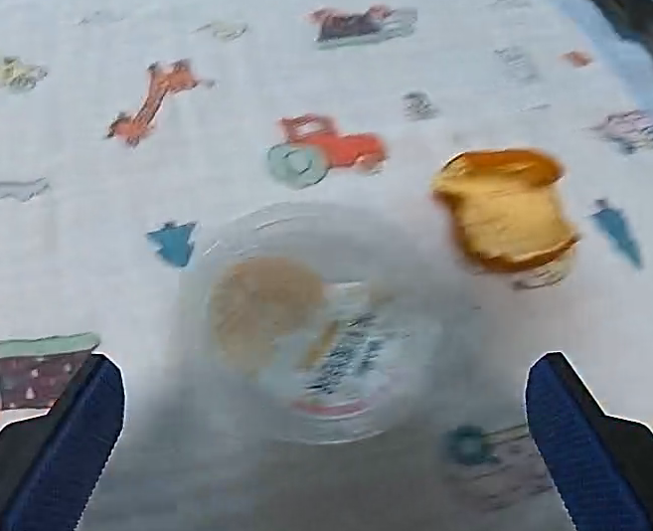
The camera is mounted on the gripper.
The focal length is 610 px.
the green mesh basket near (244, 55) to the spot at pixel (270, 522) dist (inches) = not in frame
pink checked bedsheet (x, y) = no pink checked bedsheet in view
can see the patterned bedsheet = true
